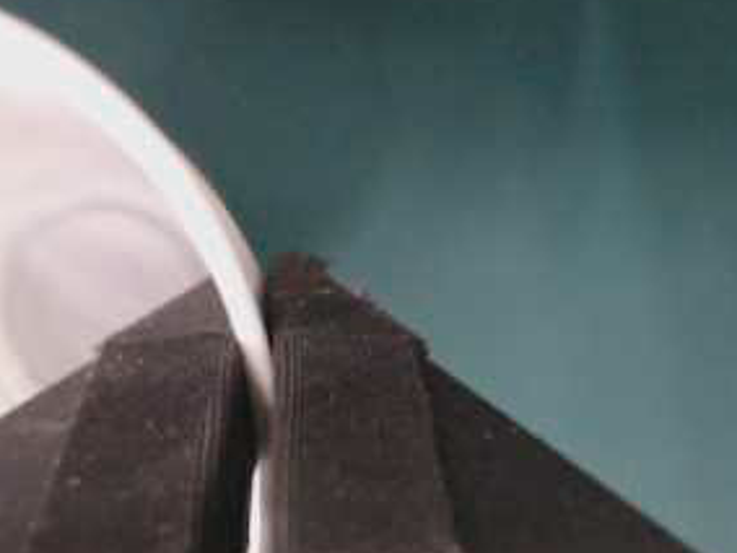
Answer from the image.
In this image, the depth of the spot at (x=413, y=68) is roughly 220 millimetres.
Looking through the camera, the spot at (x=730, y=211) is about 222 millimetres away.
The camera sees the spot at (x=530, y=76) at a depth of 220 millimetres.
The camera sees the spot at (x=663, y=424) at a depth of 226 millimetres.
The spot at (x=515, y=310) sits 224 millimetres from the camera.
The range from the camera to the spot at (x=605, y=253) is 223 millimetres.
